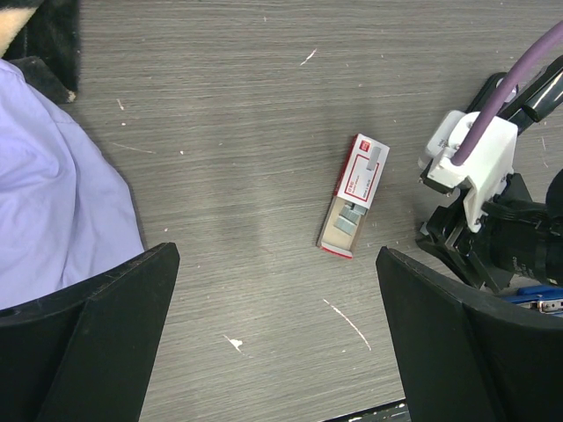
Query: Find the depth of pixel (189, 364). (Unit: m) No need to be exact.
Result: Around 0.32 m.
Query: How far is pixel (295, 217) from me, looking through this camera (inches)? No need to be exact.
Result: Close to 14 in.
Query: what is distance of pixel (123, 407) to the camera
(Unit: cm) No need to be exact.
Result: Depth: 10 cm.
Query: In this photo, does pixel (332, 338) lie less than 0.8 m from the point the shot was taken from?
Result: Yes
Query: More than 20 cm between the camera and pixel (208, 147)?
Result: Yes
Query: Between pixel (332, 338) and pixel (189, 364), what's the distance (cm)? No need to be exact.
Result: I'd say 14 cm.
